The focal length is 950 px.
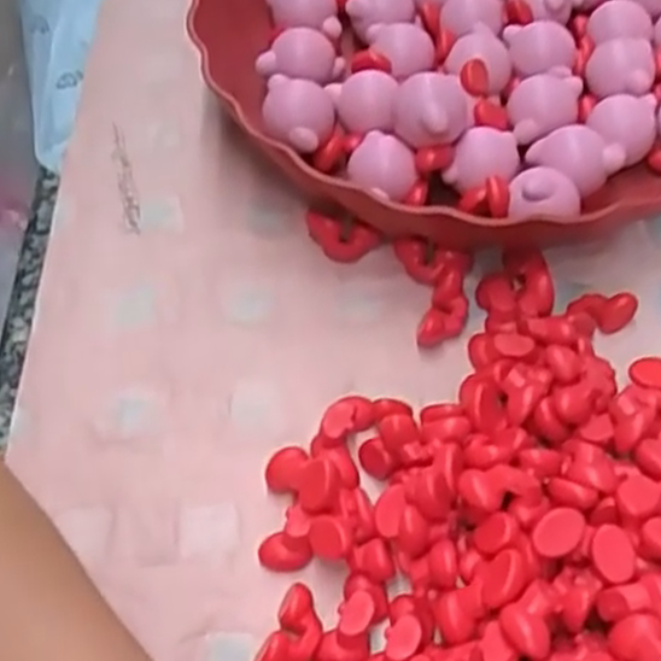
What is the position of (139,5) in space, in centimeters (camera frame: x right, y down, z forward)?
(-9.0, -15.4, 46.6)

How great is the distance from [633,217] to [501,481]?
0.148m

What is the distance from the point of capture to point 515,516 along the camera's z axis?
288 millimetres

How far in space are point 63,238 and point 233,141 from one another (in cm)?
8.0

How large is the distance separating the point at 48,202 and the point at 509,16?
21.3 cm

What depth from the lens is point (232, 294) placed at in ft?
1.236

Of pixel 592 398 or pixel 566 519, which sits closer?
pixel 566 519

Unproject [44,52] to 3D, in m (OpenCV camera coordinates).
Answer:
(-0.131, -0.127, 0.452)

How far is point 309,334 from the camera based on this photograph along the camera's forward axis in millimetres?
364

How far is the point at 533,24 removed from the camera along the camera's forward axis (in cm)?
41.1

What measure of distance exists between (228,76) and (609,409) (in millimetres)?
214

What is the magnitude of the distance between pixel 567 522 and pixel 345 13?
255 mm

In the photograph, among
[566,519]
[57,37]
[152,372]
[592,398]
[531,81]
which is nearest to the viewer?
[566,519]

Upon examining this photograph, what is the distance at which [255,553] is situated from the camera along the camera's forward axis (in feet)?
1.029

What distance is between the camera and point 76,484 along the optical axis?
0.333 m

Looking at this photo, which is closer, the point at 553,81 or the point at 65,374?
the point at 65,374

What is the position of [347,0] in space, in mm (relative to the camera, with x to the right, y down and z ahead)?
(8, -145, 424)

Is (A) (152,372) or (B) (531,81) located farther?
(B) (531,81)

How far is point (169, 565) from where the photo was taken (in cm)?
31.6

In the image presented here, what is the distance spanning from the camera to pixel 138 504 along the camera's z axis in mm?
330

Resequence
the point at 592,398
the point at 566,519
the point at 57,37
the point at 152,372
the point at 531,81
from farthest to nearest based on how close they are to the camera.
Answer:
1. the point at 57,37
2. the point at 531,81
3. the point at 152,372
4. the point at 592,398
5. the point at 566,519

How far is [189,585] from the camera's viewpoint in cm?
31.2

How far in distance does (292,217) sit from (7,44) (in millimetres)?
772
